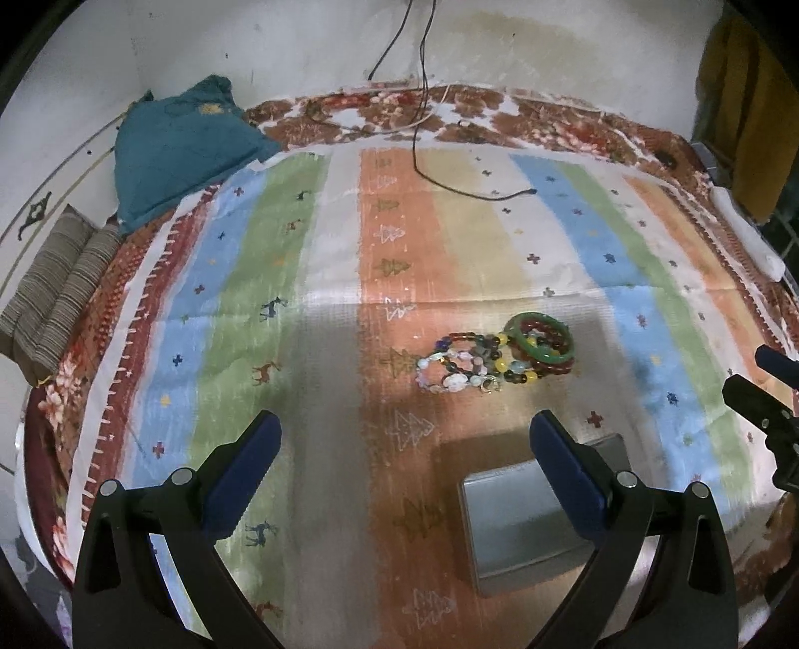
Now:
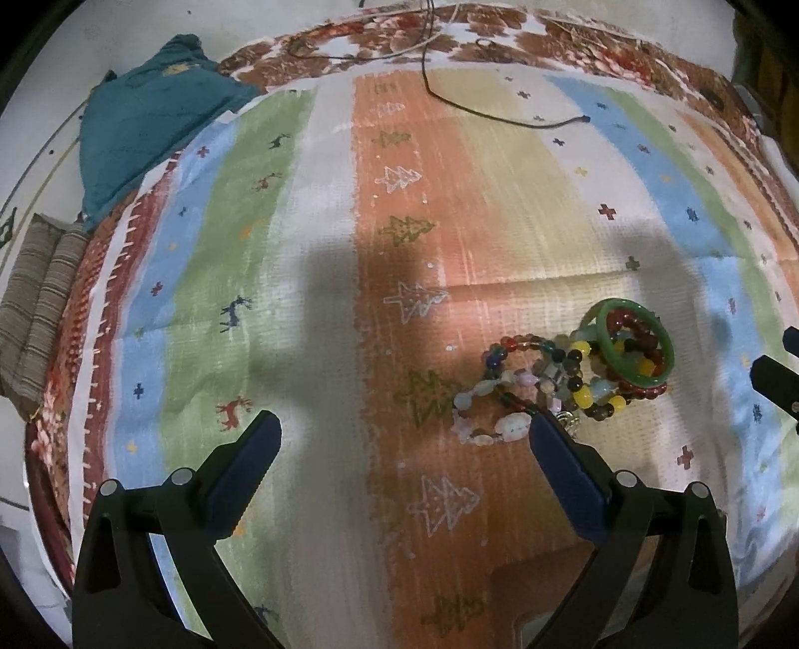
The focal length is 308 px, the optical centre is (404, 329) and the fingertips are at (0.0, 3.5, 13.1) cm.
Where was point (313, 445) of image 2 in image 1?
[323, 388]
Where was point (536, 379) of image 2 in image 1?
[471, 357]
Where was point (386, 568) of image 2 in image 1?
[369, 471]
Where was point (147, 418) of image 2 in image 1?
[184, 379]
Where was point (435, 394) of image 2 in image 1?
[405, 361]
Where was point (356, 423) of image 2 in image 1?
[354, 376]
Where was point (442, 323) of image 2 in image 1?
[411, 322]
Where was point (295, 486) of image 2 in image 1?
[307, 416]
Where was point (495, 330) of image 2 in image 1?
[445, 328]
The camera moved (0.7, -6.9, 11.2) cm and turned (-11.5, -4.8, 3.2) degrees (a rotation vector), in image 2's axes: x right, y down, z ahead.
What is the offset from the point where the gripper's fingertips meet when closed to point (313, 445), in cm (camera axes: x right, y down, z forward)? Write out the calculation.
Match in image 1: (323, 388)
Lens distortion: small
With the camera's turn undone = (323, 388) rotated by (11.5, 4.8, -3.2) degrees = (353, 329)
Parallax in y = 329 - 445 = -116 px
Pixels from centre = 329 - 329 = 0 px
Depth = (focal length × move down - pixels from centre × move ahead) / parallax = (308 × (-6.9) - 0 × 11.2) / (-116) = (-2125.2 - 0) / (-116) = -2125.2 / (-116) = 18.3 cm
Right of the camera ≈ -6.0 cm
Down from the camera ≈ 7.5 cm
From the fingertips = (right, down, depth) - fingertips = (-6.0, 7.5, 18.3) - (0.0, 3.5, 13.1) = (-6.0, 4.0, 5.2) cm
Is that point where the fingertips would close? no
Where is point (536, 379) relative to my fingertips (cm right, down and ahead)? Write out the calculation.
Match in image 1: (471, 357)
Lens distortion: small
With the camera's turn undone = (471, 357) rotated by (11.5, 4.8, -3.2) degrees = (499, 290)
Parallax in y = 290 - 379 = -89 px
Pixels from centre = 290 - 329 = -39 px
Depth = (focal length × move down - pixels from centre × move ahead) / parallax = (308 × (-6.9) - (-39) × 11.2) / (-89) = (-2125.2 - (-436.8)) / (-89) = -1688.4 / (-89) = 19.0 cm
Right of the camera ≈ 8.7 cm
Down from the camera ≈ 3.3 cm
From the fingertips = (right, down, depth) - fingertips = (8.7, 3.3, 19.0) - (0.0, 3.5, 13.1) = (8.7, -0.2, 5.9) cm
Is that point where the fingertips would close? no
